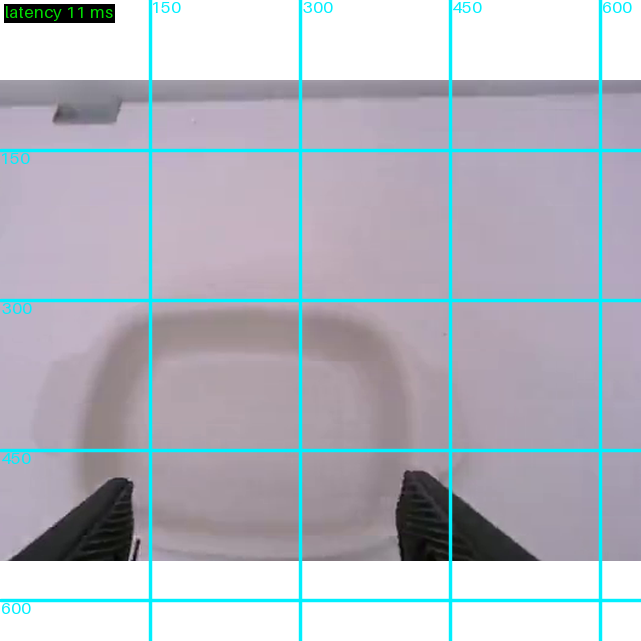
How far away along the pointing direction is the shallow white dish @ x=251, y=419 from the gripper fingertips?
The gripper's remaining advance to be level with the shallow white dish @ x=251, y=419 is 17.6 centimeters.
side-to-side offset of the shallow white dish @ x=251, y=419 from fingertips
The left-right offset of the shallow white dish @ x=251, y=419 with respect to the end effector is 1.1 centimeters to the left.
